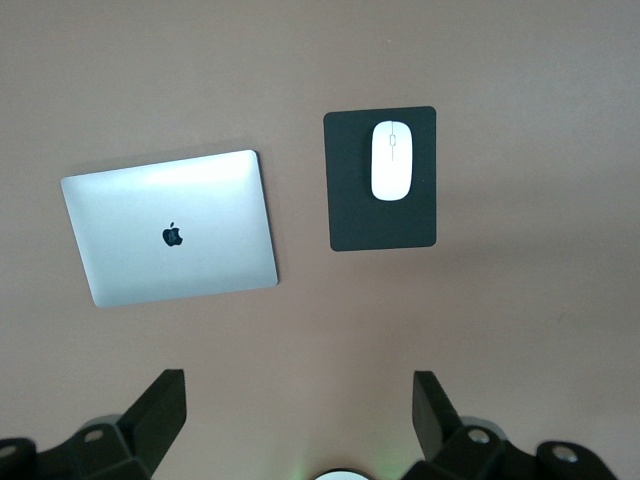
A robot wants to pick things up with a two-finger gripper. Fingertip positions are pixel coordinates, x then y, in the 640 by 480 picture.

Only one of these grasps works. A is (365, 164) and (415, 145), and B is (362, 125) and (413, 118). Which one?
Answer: A

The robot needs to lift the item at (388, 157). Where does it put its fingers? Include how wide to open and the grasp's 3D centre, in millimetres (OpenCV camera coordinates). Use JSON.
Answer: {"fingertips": [[364, 162], [415, 161]], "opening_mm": 75, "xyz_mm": [99, -122, 573]}

